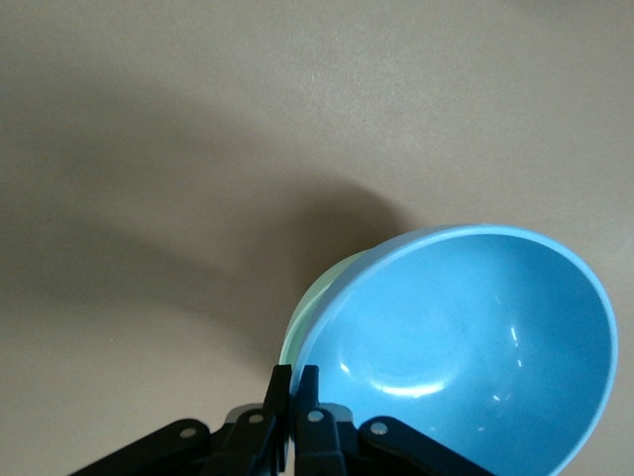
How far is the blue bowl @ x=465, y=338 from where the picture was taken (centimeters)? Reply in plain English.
The blue bowl @ x=465, y=338 lies at roughly 18.1 cm from the camera.
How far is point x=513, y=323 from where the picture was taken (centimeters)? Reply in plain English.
Point x=513, y=323 lies at roughly 17.0 cm from the camera.
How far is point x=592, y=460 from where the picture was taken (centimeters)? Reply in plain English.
Point x=592, y=460 lies at roughly 34.2 cm from the camera.
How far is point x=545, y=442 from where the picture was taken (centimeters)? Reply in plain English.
Point x=545, y=442 lies at roughly 15.8 cm from the camera.
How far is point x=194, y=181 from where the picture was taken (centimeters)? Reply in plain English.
Point x=194, y=181 lies at roughly 20.9 cm from the camera.
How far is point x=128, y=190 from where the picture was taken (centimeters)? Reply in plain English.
Point x=128, y=190 lies at roughly 20.6 cm from the camera.
